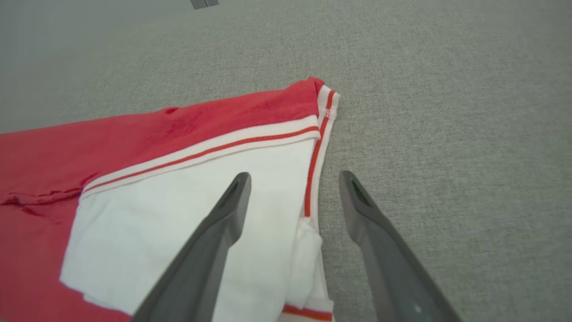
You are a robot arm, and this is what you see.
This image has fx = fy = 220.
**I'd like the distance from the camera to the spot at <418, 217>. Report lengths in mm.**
The depth is 120 mm.

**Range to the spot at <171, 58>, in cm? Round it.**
Approximately 24 cm.

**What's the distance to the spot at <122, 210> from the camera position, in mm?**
I'd estimate 143 mm.

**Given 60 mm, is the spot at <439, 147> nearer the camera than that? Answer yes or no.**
no

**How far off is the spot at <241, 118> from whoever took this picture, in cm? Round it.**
Close to 16 cm.

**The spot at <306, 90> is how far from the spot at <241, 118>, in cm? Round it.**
Roughly 5 cm.

